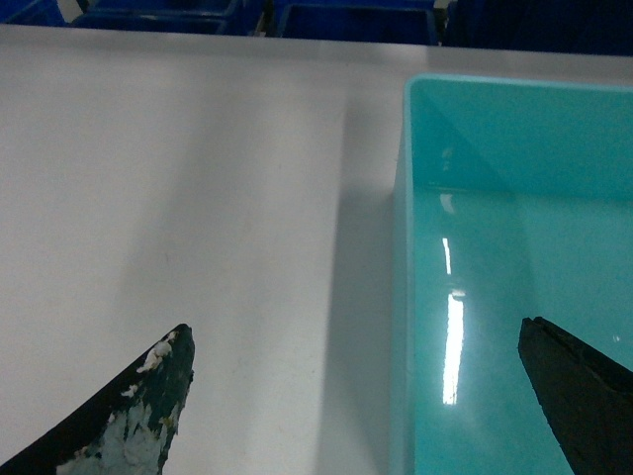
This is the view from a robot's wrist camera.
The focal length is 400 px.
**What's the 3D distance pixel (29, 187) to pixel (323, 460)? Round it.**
0.30 metres

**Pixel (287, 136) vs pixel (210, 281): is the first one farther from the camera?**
yep

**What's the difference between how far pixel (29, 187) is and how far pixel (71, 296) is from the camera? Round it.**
0.05 metres

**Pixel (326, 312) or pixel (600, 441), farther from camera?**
pixel (326, 312)

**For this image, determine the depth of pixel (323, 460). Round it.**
0.22 metres

